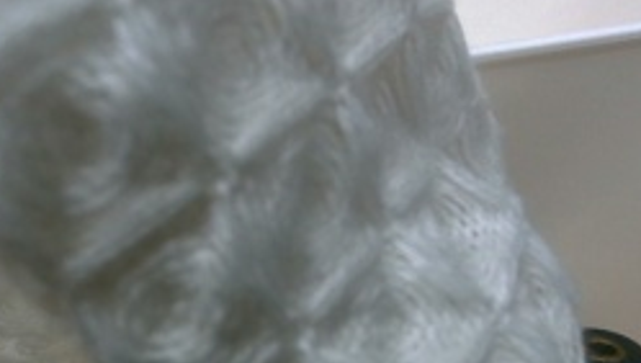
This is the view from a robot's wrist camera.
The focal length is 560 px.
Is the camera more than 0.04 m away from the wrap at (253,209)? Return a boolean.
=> True
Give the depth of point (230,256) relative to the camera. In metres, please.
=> 0.053
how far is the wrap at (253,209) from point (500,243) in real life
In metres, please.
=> 0.028
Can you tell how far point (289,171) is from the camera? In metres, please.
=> 0.053
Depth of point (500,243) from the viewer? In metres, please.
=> 0.061
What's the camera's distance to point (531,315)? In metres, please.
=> 0.061
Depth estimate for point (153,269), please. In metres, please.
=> 0.054
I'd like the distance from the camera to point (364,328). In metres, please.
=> 0.055
